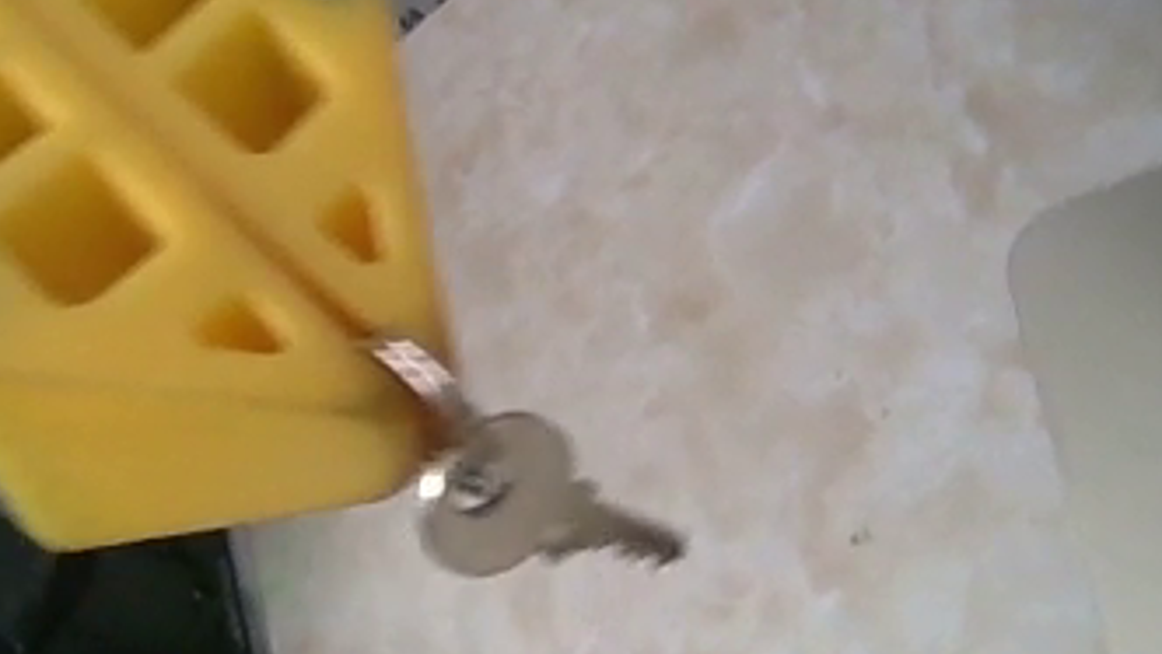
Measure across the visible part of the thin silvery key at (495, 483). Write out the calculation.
Physical span: about 1.4 cm
Endpoints: (432, 555), (548, 425)
Span in pixels = sqrt((548 - 432)^2 + (555 - 425)^2) = 174 px
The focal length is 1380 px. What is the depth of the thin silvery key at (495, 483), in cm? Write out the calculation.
Distance from the camera = focal length * physical span / span in pixels = 1380 * 1.4 / 174 = 11.1 cm
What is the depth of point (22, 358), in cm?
10.0
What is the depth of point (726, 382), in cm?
43.6
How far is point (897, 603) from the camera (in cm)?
35.9
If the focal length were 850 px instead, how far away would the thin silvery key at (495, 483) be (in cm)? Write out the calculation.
Distance from the camera = focal length * physical span / span in pixels = 850 * 1.4 / 174 = 6.8 cm
